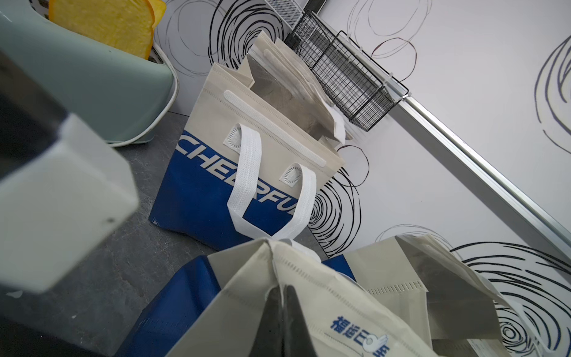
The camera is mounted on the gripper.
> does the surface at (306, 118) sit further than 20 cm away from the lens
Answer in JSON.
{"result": true}
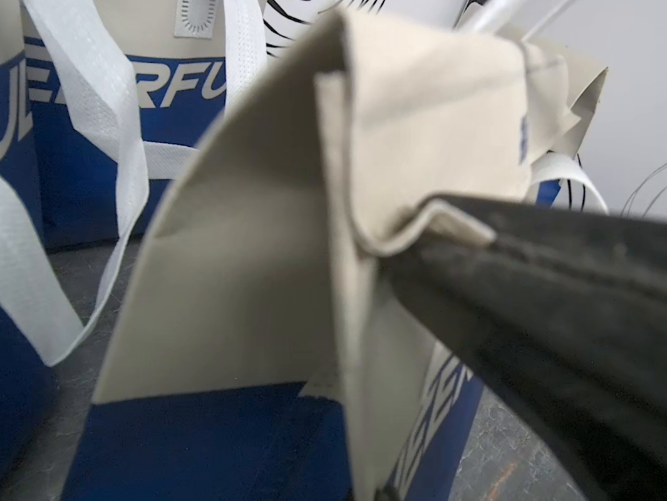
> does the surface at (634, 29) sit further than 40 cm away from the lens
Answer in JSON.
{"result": true}
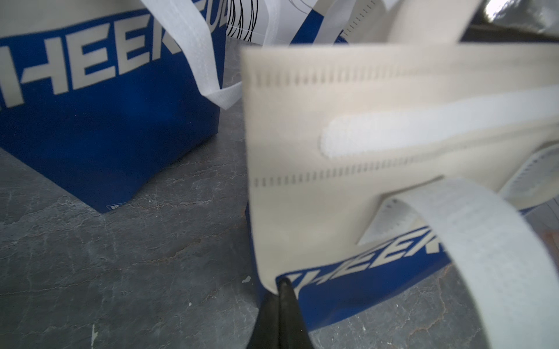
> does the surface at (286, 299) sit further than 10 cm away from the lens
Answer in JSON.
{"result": false}
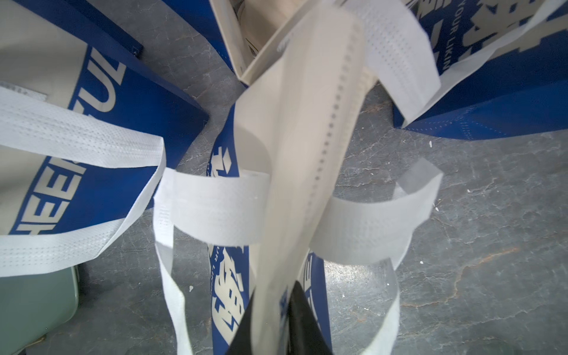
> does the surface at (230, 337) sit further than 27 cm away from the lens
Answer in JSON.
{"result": false}
